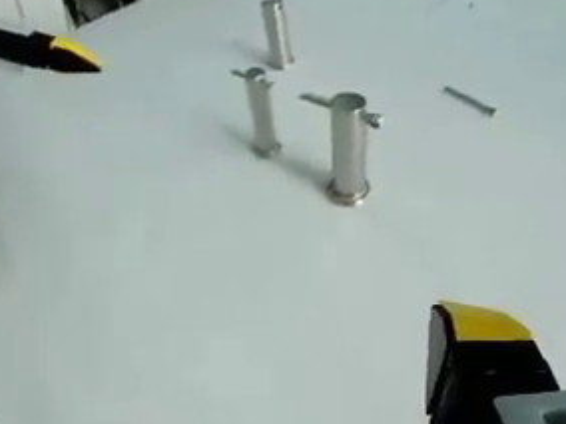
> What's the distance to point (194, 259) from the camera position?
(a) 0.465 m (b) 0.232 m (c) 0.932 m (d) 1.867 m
(b) 0.232 m
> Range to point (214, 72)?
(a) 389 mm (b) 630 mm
(a) 389 mm
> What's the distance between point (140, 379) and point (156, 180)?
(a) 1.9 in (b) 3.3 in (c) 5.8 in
(c) 5.8 in
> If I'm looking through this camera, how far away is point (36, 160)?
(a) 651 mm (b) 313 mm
(b) 313 mm
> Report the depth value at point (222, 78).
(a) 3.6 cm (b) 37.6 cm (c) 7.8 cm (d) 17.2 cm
(b) 37.6 cm
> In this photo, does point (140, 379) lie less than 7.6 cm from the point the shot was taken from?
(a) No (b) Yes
(a) No
